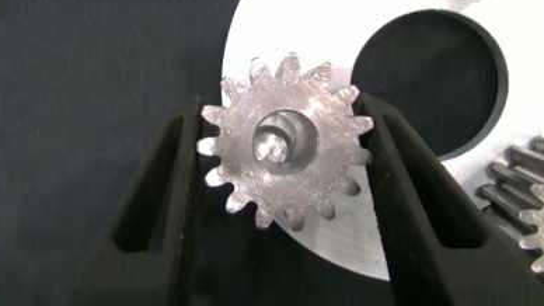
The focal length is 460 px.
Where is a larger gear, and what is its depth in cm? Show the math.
Location: (288, 148)
Opposite edges: (278, 215), (292, 54)
Apparent size = √((292 − 278)² + (215 − 54)²) = 162 px
Real size ≈ 3.7 cm
Distance from the camera = focal length × real size ÷ apparent size = 460 × 3.7 ÷ 162 = 10.5 cm
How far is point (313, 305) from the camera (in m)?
0.17
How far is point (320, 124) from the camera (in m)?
0.10
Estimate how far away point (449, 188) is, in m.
0.09
